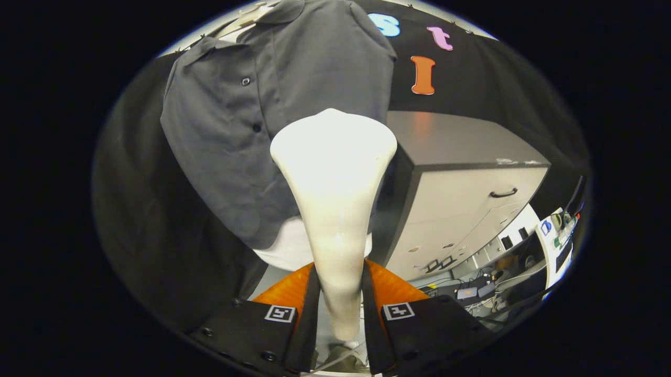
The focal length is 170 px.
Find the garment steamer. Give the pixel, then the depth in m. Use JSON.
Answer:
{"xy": [333, 209], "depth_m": 0.115}

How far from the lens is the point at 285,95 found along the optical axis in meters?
0.215

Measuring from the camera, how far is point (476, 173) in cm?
22.9

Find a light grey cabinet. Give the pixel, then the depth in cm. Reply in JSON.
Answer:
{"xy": [461, 199], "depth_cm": 28.1}

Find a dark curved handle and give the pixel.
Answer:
[504,192]

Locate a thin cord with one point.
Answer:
[339, 356]

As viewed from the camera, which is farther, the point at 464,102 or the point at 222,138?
the point at 464,102

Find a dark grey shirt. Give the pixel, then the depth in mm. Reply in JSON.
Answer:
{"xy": [246, 136], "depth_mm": 245}

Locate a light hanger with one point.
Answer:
(249, 15)

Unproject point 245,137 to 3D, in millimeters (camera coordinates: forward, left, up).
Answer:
(245, 160, 113)

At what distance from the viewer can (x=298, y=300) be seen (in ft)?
0.273

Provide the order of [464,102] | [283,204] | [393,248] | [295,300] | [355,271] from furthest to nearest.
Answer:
[464,102] > [393,248] > [283,204] > [355,271] > [295,300]

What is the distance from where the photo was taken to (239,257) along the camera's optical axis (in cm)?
91.5

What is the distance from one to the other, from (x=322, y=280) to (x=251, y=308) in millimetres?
67

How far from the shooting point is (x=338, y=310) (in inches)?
4.52

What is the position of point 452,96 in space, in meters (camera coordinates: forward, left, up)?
(0.789, -0.784, 0.790)

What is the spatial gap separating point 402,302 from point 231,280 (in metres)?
1.113

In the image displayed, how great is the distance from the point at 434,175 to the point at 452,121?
30.6 centimetres

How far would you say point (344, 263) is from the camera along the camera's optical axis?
0.115 metres

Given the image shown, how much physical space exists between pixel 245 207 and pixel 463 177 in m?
0.440

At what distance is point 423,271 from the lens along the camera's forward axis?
2.609 ft

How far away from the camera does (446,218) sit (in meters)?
0.339

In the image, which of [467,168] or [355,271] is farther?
[467,168]
